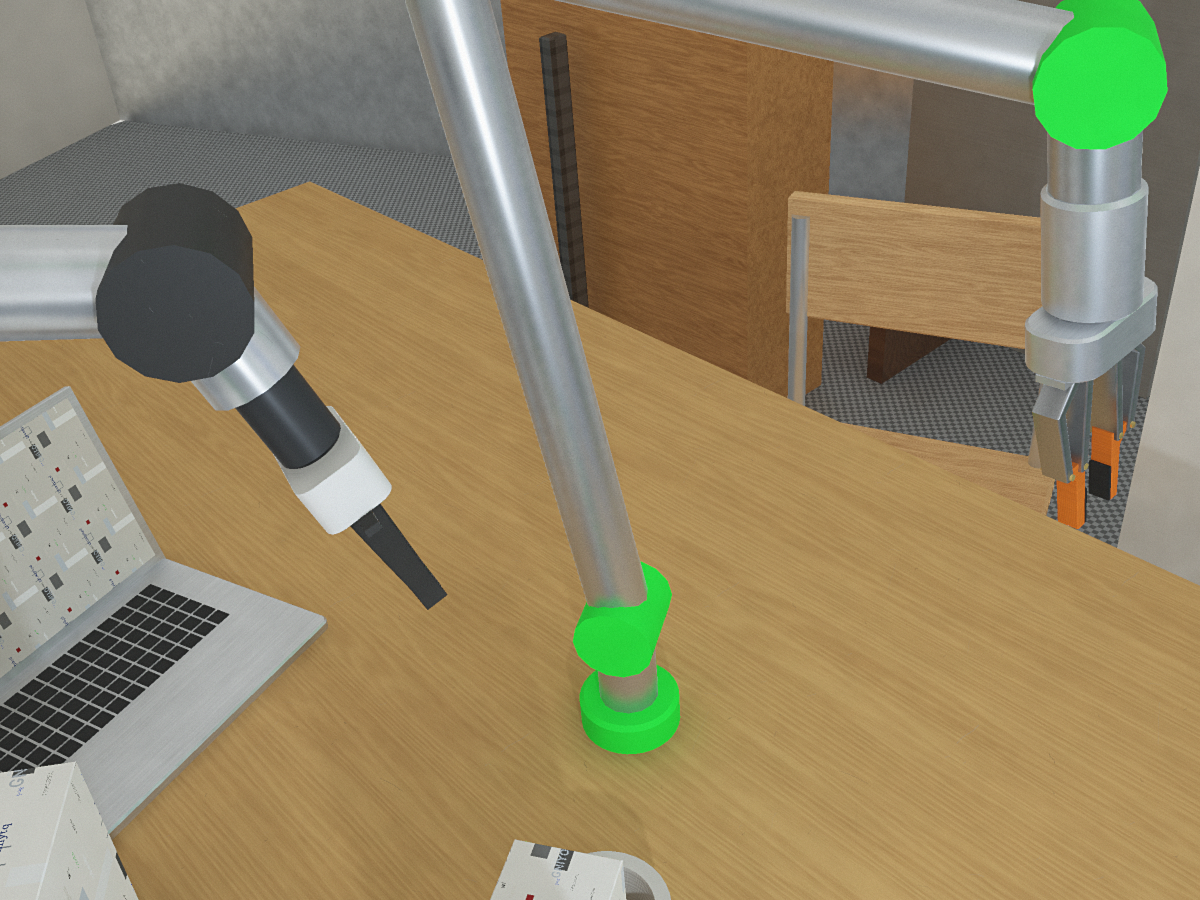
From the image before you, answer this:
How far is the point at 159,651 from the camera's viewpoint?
1.206m

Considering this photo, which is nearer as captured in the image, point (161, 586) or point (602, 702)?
point (602, 702)

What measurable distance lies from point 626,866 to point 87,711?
0.545m

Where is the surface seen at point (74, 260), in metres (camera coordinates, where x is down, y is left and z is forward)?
(-0.099, 0.274, 0.646)

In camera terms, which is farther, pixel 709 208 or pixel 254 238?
pixel 709 208

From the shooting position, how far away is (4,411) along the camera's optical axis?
162.9 cm

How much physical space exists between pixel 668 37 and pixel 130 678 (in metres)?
1.759

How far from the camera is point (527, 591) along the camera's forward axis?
126.2cm

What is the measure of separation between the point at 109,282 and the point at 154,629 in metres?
0.680

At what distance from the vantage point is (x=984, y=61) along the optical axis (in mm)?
679

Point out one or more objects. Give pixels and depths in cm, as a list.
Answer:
- laptop (115,624): 124.3 cm

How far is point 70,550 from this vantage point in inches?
48.79

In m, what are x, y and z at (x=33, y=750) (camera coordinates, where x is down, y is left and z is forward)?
(0.269, 0.508, 1.111)

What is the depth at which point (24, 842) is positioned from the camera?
0.663 meters

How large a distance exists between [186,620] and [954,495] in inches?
32.08

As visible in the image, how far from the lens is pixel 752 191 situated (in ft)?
8.219

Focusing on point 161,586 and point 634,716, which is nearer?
point 634,716

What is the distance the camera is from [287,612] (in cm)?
124.2
